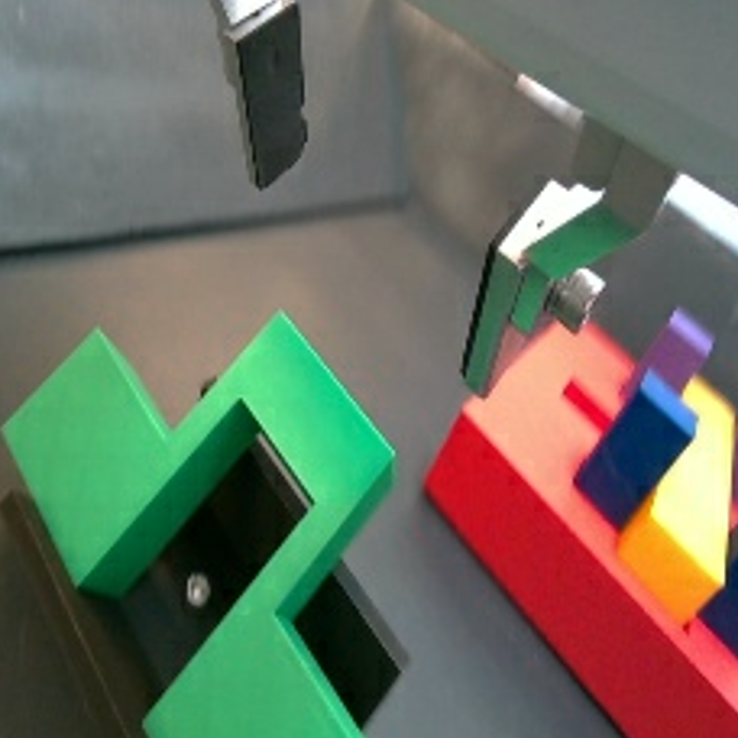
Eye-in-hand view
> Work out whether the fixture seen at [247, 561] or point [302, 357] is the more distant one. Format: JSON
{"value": "fixture seen at [247, 561]"}
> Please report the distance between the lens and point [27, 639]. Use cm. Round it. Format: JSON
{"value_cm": 17}
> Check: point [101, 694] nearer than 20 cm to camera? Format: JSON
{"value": true}
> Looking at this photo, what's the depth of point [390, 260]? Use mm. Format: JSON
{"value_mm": 495}
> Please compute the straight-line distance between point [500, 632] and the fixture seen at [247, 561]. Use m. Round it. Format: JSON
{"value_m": 0.14}
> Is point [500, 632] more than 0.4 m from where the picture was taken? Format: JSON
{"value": false}
